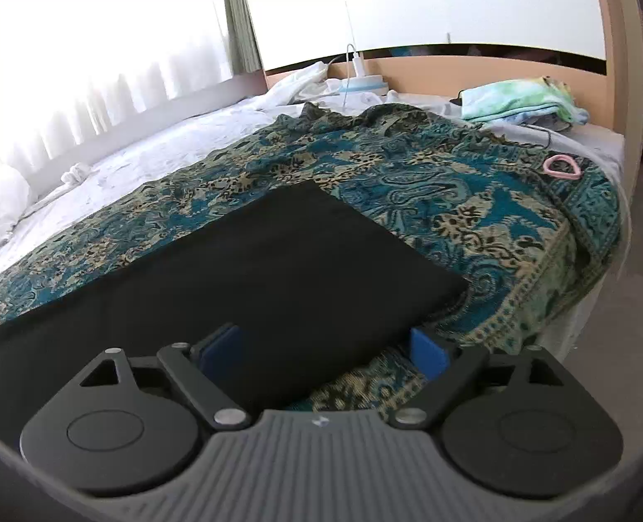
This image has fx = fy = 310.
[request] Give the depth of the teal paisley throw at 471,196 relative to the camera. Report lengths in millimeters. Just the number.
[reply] 241
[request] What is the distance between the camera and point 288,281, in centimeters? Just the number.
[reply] 18
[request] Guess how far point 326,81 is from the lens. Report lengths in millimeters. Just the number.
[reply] 894
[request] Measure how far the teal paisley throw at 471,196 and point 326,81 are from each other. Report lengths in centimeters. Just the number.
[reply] 85
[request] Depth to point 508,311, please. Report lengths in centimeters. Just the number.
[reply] 15
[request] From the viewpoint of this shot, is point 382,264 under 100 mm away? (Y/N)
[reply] N
